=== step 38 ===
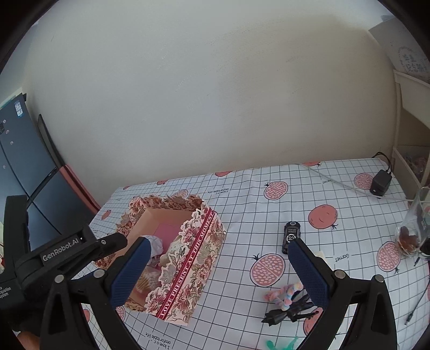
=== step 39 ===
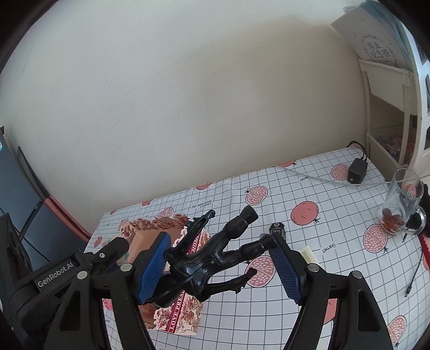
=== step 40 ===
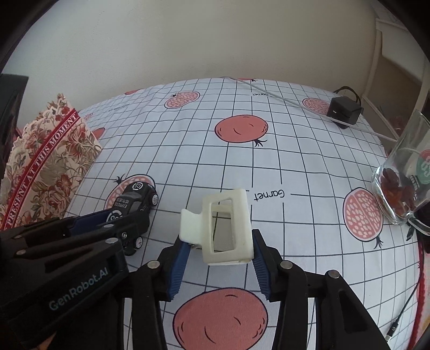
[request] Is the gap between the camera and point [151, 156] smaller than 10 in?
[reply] Yes
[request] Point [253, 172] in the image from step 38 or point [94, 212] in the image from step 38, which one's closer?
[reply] Point [253, 172] in the image from step 38
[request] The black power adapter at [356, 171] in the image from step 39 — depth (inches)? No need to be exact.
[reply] About 12 in
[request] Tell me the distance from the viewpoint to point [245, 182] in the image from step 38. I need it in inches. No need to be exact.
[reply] About 19 in
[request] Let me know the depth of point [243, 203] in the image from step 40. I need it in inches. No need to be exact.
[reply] About 4 in
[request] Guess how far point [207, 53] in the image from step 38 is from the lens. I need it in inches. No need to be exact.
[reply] About 14 in
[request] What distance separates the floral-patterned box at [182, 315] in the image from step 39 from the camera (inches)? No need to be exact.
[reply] About 9 in
